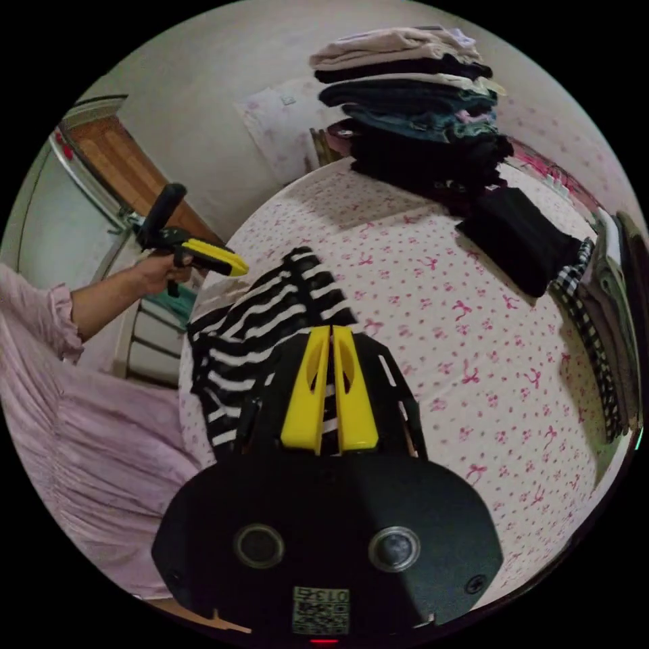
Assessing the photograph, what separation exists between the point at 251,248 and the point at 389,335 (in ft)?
1.12

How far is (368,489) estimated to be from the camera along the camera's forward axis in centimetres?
4.0

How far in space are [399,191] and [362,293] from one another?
0.910 feet

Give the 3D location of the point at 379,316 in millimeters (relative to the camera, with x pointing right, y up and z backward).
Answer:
(68, 17, -229)

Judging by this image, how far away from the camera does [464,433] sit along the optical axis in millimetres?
147

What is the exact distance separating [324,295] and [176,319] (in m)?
0.70

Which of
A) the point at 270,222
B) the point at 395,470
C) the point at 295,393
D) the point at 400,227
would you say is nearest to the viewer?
the point at 395,470

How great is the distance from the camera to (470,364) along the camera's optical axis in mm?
173

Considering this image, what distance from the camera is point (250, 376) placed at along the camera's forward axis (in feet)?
0.79

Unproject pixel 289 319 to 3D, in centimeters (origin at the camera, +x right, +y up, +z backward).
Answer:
(-4.8, 1.3, -24.9)

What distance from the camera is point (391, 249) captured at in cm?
26.5

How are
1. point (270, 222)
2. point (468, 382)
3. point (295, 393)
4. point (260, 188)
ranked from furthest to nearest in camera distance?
point (260, 188)
point (270, 222)
point (468, 382)
point (295, 393)

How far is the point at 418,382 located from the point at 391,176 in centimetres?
41.9

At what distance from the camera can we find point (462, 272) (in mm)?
216

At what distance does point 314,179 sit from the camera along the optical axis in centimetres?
44.7

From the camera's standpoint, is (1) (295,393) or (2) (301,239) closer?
(1) (295,393)

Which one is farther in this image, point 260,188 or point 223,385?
point 260,188

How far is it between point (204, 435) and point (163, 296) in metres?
0.61

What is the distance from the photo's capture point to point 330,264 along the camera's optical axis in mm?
287

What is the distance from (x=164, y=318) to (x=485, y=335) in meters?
0.89

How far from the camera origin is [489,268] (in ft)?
0.67

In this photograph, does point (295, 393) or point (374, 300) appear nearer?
point (295, 393)

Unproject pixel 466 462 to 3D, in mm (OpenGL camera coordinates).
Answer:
(147, -138, -133)
